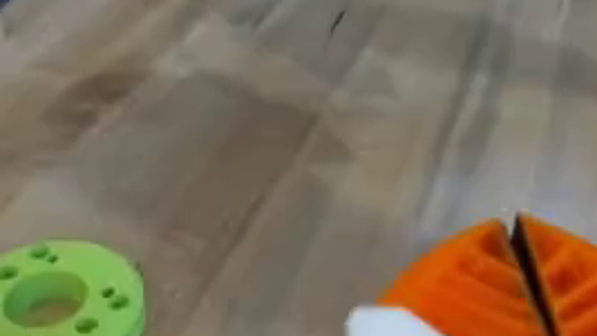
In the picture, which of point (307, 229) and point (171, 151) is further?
point (171, 151)

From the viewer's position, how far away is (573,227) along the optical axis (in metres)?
0.46

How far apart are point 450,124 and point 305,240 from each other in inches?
6.18

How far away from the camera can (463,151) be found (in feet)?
1.70

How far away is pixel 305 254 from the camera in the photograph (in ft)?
1.43

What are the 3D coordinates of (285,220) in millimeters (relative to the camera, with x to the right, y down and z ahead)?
(-7, 30, 460)

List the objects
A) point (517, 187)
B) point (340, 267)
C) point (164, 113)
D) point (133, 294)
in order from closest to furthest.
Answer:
point (133, 294), point (340, 267), point (517, 187), point (164, 113)

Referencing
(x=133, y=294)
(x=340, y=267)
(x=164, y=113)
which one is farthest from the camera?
(x=164, y=113)

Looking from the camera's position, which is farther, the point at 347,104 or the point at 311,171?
the point at 347,104

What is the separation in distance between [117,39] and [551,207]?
361mm

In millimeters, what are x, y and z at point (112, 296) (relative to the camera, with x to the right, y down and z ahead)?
(-87, 61, 384)

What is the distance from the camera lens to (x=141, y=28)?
66.4 cm

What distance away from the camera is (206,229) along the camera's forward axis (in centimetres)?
45.4

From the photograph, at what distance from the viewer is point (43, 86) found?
0.59 metres

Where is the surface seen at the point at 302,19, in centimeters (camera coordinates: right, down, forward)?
(0.4, -12.3, 68.2)

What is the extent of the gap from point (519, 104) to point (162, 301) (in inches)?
11.76

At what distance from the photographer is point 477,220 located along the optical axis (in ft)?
1.51

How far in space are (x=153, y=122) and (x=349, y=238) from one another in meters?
0.17

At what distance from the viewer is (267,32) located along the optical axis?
0.66 m

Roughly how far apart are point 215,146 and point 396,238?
14.0cm

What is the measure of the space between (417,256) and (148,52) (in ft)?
0.97

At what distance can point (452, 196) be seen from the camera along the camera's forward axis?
0.48 m
